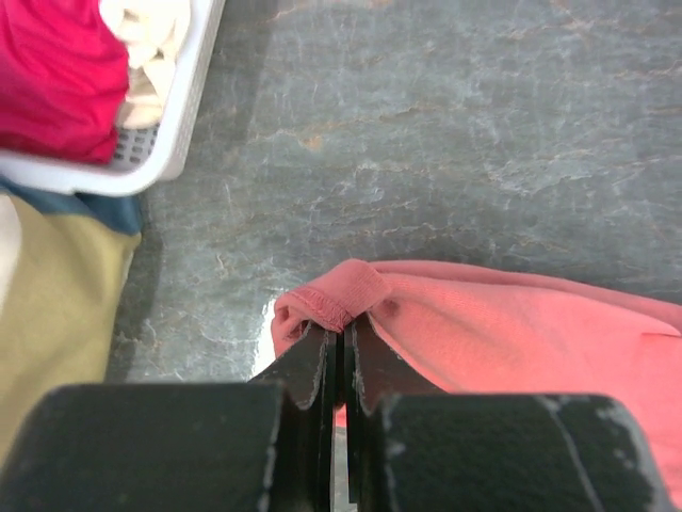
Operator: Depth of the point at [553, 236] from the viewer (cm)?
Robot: Maybe 38.3 centimetres.
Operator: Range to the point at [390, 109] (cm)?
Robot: Its depth is about 39.5 centimetres.
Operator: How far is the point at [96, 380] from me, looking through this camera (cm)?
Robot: Roughly 33.0 centimetres from the viewpoint.
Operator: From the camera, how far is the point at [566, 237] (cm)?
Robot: Depth: 38.3 centimetres.
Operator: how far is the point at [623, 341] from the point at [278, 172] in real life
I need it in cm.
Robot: Estimated: 32.7 centimetres.
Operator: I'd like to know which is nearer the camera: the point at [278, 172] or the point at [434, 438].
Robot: Going with the point at [434, 438].
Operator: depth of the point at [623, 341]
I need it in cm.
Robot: Roughly 33.4 centimetres from the viewpoint.
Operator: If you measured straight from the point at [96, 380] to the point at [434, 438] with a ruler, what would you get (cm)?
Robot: I'd say 37.2 centimetres.
